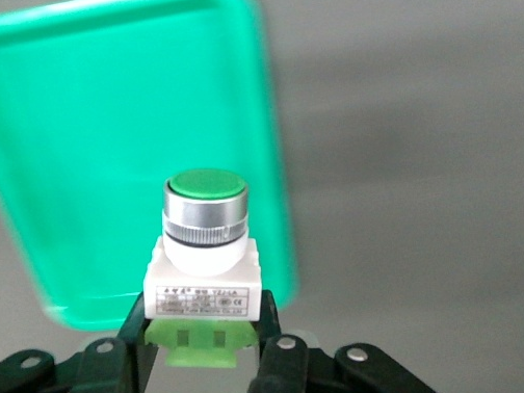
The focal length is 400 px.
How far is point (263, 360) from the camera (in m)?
0.111
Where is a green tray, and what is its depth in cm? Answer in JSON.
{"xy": [88, 99], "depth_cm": 37.4}
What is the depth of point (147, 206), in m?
0.420
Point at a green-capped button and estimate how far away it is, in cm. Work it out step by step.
Location: (194, 184)
Edges: (169, 184), (245, 184)
Span in pixels = 245 - 169 = 76 px
Actual span: about 2.5 cm
Depth = focal length * actual span / span in pixels = 400 * 2.5 / 76 = 13.2 cm
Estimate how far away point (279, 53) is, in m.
0.349
